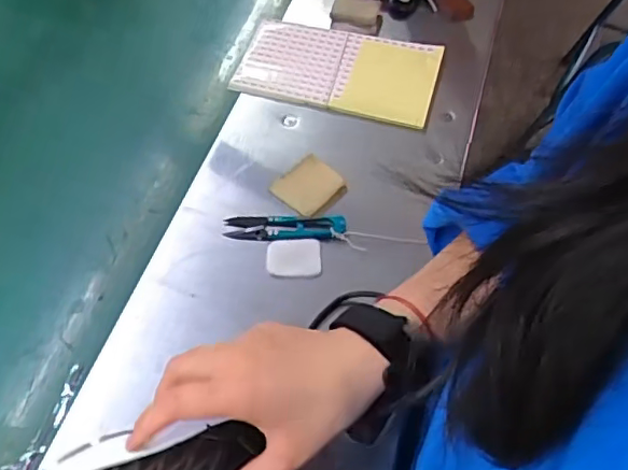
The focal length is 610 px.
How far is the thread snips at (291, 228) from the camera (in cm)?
54.9
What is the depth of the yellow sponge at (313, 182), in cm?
58.1
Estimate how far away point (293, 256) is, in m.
0.533
